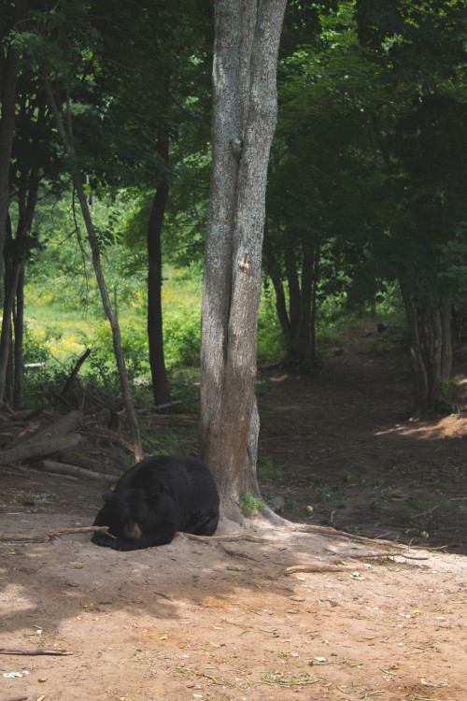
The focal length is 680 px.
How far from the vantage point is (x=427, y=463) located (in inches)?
473

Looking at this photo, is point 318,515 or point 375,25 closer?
point 318,515

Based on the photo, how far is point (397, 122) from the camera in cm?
1323

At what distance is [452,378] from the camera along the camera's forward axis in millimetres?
16453

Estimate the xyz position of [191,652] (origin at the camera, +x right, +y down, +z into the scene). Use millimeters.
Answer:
(-249, 1807, 4094)

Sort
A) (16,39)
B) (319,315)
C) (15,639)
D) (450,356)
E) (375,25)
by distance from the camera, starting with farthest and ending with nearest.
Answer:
(319,315) > (450,356) > (375,25) > (16,39) > (15,639)

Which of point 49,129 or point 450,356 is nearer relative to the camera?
point 49,129

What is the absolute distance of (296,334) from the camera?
2241cm

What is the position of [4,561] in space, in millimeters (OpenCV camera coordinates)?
(-1694, 1556, 5055)

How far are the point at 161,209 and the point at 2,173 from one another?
15.1 feet

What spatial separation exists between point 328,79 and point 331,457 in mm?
6894

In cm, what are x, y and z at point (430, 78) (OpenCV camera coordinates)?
(320, -443, 1113)

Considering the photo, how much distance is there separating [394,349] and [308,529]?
51.6 feet

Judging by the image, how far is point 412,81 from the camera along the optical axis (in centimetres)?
1161

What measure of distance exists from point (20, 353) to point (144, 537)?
26.2ft

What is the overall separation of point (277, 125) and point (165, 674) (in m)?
11.6

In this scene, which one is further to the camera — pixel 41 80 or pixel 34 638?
pixel 41 80

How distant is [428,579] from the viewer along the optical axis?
6.13m

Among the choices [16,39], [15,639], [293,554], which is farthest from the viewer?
[16,39]

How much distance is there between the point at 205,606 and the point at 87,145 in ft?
25.4

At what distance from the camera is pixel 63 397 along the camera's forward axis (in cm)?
1111

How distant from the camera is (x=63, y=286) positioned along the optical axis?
86.0ft

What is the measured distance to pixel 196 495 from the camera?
655cm
